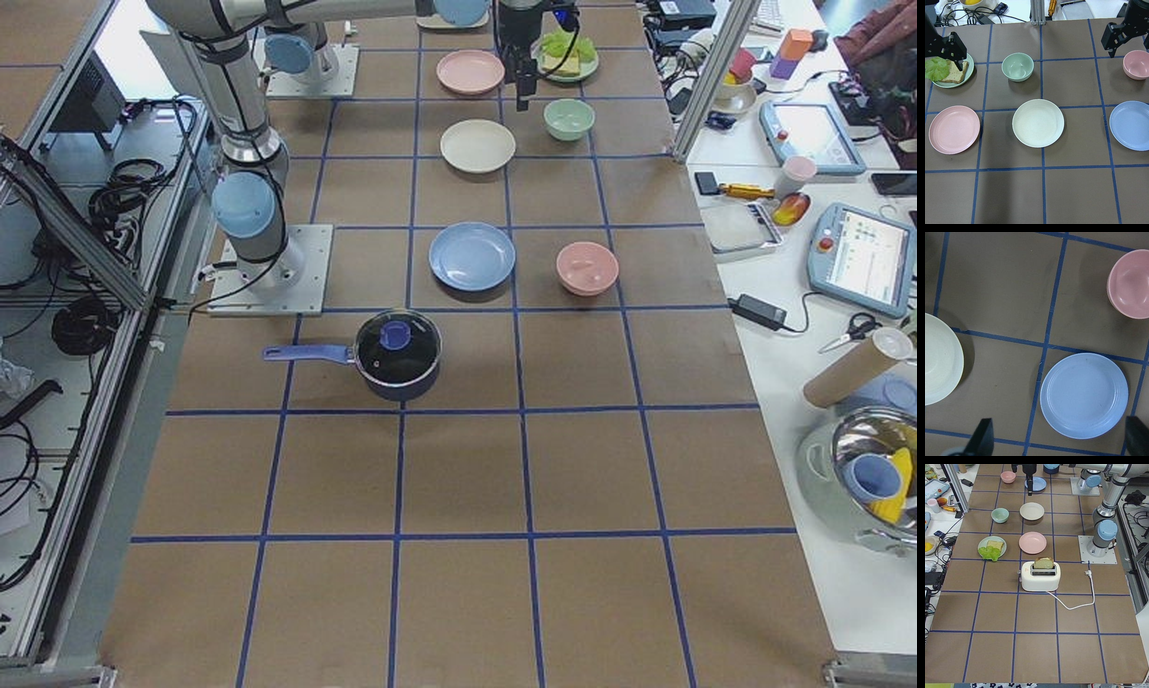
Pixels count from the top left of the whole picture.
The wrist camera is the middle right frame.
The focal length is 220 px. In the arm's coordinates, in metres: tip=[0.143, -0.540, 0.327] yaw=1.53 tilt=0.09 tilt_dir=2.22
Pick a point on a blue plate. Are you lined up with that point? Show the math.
Blue plate: pixel (1083, 395)
Going straight down, the gripper lands at: (1037, 361)
Offset right in the image ≈ 0.107 m
Offset up in the image ≈ -0.084 m
Image right, in the arm's axes = (cos(yaw), sin(yaw)) = (cos(1.53), sin(1.53)) = (0.041, 0.999)
Image up, in the arm's axes = (-sin(yaw), cos(yaw)) = (-0.999, 0.041)
Move = offset right × image right + offset up × image up = 0.107 × (0.041, 0.999) + (-0.084) × (-0.999, 0.041) = (0.088, 0.103) m
New position = tip + move = (0.143, -0.540) + (0.088, 0.103) = (0.231, -0.437) m
Distance to move = √(0.088² + 0.103²) = 0.135 m
Lined up (within 0.02 m)? 0.135 ≥ 0.02, so no
